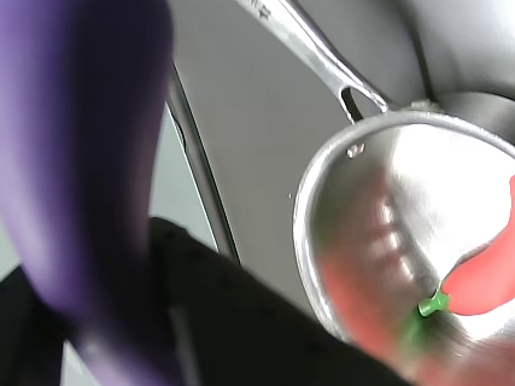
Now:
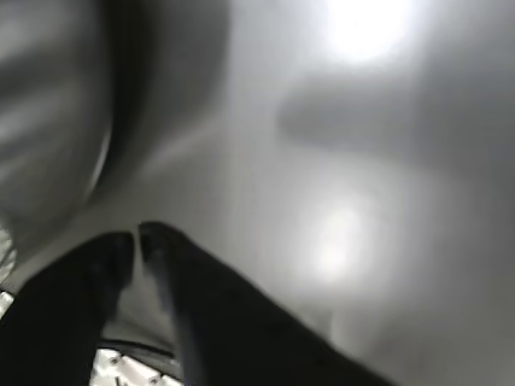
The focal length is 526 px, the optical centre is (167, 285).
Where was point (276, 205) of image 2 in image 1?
out of view
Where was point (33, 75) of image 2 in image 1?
out of view
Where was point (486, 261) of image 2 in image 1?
out of view
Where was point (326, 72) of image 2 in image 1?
out of view
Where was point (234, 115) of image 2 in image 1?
out of view
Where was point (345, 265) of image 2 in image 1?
out of view
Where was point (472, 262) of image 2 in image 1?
out of view
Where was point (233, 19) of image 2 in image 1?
out of view
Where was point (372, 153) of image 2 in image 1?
out of view
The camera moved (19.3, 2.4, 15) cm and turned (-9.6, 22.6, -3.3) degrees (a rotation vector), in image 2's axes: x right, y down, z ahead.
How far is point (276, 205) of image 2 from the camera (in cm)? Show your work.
Same point in image 1: out of view, so can't triangulate
Depth ≈ 16.7 cm
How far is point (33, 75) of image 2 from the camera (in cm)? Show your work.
Same point in image 1: out of view, so can't triangulate
Depth ≈ 13.0 cm
